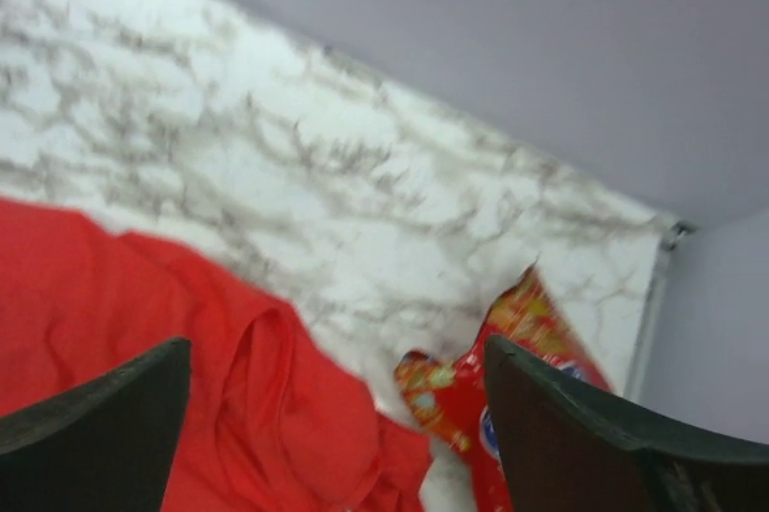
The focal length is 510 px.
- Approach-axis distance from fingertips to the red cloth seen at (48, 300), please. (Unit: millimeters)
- approximately 165 millimeters
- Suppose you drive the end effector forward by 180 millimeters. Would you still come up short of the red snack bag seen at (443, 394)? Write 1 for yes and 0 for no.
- 0
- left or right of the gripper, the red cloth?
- left
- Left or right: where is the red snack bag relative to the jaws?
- right
